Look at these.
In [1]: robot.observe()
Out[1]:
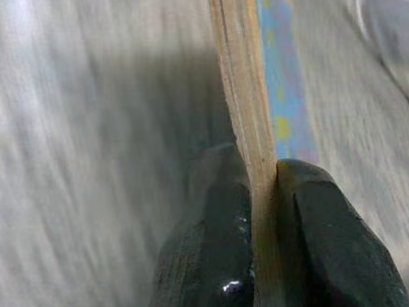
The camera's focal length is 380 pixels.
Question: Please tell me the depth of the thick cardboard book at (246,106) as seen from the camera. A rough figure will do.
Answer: 86 mm

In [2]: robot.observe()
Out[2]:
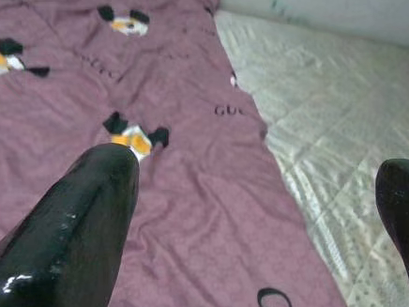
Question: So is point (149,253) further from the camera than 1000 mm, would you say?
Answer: no

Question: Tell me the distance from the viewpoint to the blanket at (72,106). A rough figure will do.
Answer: 680 mm

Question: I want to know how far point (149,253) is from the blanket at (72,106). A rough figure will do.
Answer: 332 mm

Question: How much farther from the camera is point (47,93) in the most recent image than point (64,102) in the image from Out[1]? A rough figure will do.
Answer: 535 mm

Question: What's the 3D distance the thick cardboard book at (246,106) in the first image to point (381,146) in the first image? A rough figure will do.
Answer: 410 mm

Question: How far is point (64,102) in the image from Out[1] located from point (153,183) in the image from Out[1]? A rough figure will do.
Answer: 49 mm

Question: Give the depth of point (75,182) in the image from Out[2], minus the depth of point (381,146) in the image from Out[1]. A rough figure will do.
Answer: -364 mm

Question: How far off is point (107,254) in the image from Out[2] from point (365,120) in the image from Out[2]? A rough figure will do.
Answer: 936 mm

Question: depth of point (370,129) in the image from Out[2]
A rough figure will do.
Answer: 881 mm

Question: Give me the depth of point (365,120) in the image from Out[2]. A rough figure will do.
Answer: 913 mm

